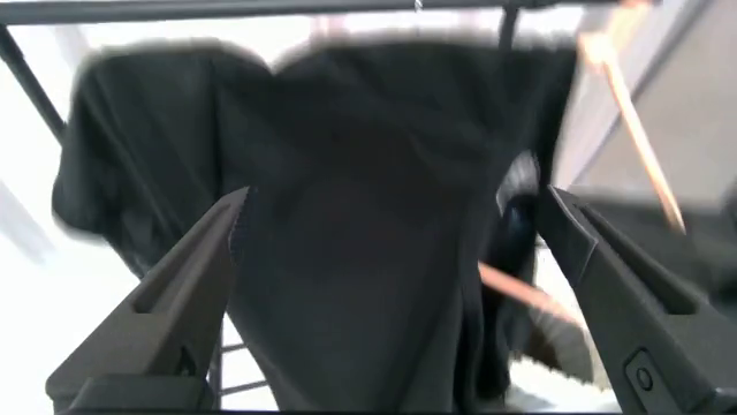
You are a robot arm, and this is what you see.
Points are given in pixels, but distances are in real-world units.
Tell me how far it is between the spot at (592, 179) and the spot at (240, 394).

The distance is about 5.4ft.

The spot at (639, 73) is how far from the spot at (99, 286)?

Around 6.7ft.

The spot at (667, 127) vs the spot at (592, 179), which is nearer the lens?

That's the spot at (667, 127).

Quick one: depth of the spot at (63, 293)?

Maybe 4.4ft.

